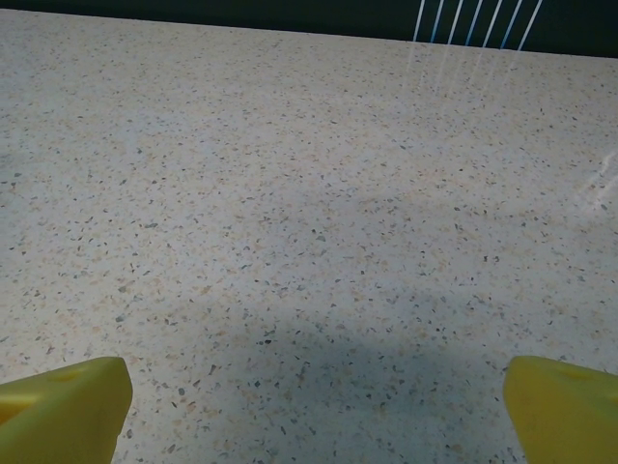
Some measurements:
The estimated depth of point (253,217) from the camera is 9.1 in.
Looking at point (119,412) and point (33,19), the one further back is point (33,19).
The difference in camera distance, point (242,38) minus point (594,258), is 6.8 in.
